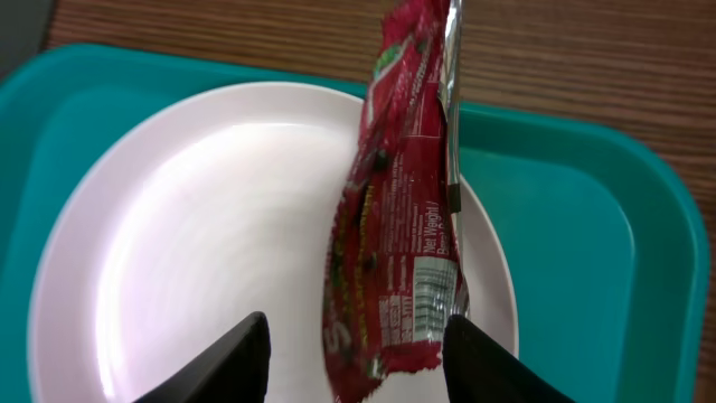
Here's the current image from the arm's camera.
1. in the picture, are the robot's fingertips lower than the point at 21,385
no
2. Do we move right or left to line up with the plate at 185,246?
left
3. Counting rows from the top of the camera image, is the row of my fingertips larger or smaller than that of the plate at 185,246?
larger
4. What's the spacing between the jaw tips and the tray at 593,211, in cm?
~11 centimetres
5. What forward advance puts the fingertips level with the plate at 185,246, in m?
~0.06 metres
